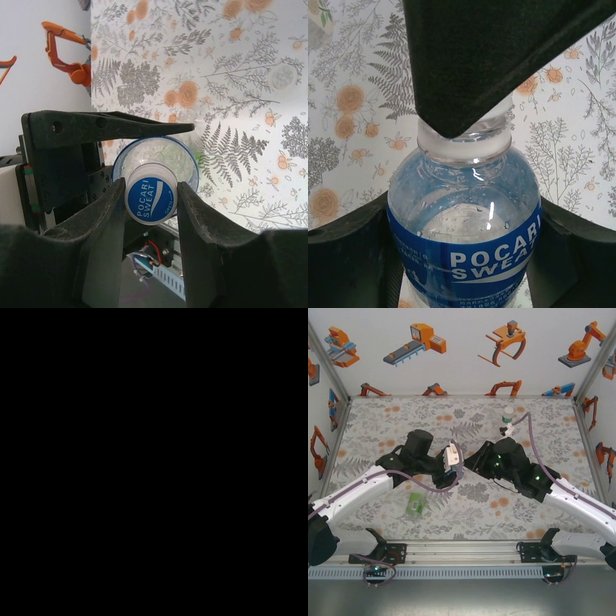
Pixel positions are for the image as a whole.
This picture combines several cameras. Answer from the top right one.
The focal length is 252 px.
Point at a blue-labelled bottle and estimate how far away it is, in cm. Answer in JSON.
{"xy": [464, 244], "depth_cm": 7.9}
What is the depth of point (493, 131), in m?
0.076
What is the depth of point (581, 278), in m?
0.068
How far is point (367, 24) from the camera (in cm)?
36.2
